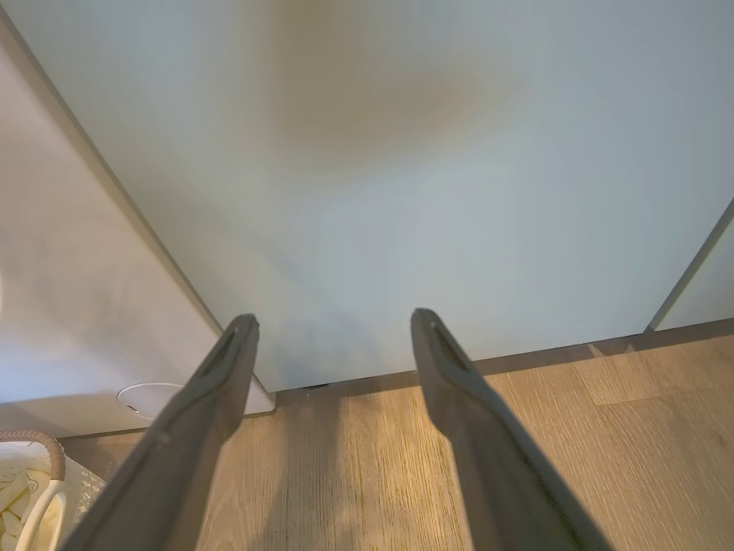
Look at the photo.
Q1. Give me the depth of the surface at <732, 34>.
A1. 7.8 inches

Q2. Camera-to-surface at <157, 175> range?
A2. 8.1 inches

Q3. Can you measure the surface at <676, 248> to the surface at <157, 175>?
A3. 15.4 inches

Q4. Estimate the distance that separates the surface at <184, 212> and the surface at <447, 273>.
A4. 7.8 inches

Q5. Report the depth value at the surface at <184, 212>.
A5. 8.9 inches

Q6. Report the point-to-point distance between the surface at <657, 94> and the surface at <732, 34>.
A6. 1.6 inches

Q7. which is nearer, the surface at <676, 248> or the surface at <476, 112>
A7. The surface at <476, 112>

